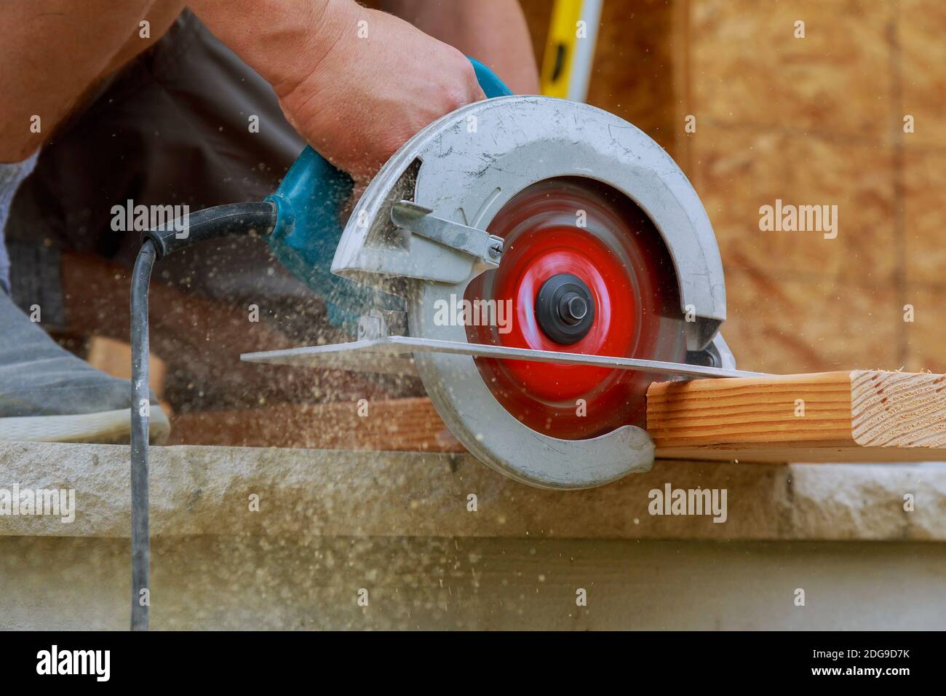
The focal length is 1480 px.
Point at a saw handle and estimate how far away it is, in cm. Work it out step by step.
Pixel: (322, 224)
Endpoints: (296, 276), (470, 57)
Span in pixels = sqrt((470 - 296)^2 + (276 - 57)^2) = 280 px
True span: about 15.8 cm
Distance from the camera = focal length * true span / span in pixels = 1480 * 15.8 / 280 = 83.5 cm
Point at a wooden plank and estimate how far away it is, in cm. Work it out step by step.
Pixel: (324, 428)
Endpoints: (173, 425), (448, 431)
Span in pixels = sqrt((448 - 173)^2 + (431 - 425)^2) = 275 px
True span: about 18.5 cm
Distance from the camera = focal length * true span / span in pixels = 1480 * 18.5 / 275 = 99.6 cm
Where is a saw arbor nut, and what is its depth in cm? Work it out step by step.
Pixel: (565, 309)
Endpoints: (561, 273), (568, 345)
Span in pixels = sqrt((568 - 561)^2 + (345 - 273)^2) = 72 px
True span: about 3.9 cm
Distance from the camera = focal length * true span / span in pixels = 1480 * 3.9 / 72 = 80.2 cm
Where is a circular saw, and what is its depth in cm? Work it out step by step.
Pixel: (533, 285)
Endpoints: (276, 194), (727, 376)
Span in pixels = sqrt((727 - 276)^2 + (376 - 194)^2) = 486 px
True span: about 25.9 cm
Distance from the camera = focal length * true span / span in pixels = 1480 * 25.9 / 486 = 78.9 cm
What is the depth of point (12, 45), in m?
0.91
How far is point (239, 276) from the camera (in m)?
1.22
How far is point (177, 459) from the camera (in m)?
0.77
